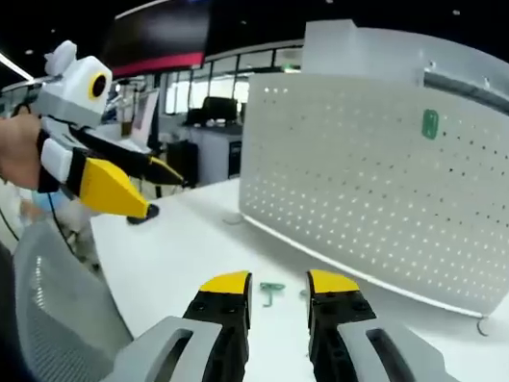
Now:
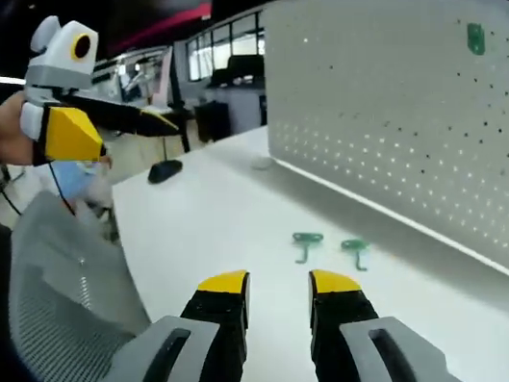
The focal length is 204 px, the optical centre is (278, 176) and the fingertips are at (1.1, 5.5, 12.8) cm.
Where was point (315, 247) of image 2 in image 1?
[278, 294]
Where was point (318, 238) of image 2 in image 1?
[280, 287]
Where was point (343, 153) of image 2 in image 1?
[305, 208]
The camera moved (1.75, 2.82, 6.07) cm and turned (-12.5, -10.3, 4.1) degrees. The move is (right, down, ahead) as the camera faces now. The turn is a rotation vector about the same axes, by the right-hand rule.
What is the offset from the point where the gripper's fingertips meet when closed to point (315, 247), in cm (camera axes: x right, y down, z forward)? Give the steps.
In image 1: (278, 294)
Lens distortion: too large to triangulate
Depth by eye: about 27.5 cm
Right of the camera: about 5.3 cm
Down from the camera: about 10.1 cm
Offset = (right, down, depth) - fingertips = (5.3, 10.1, 27.5) - (1.1, 5.5, 12.8) = (4.2, 4.6, 14.7) cm
If I closed now, would that point be between the fingertips? no
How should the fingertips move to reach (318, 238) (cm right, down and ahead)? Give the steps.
In image 1: (280, 287)
Lens distortion: too large to triangulate
Depth by eye: about 27.8 cm
Right of the camera: about 5.6 cm
Down from the camera: about 8.8 cm
Offset = (right, down, depth) - fingertips = (5.6, 8.8, 27.8) - (1.1, 5.5, 12.8) = (4.5, 3.3, 15.0) cm
If I closed now, would that point be between the fingertips? no
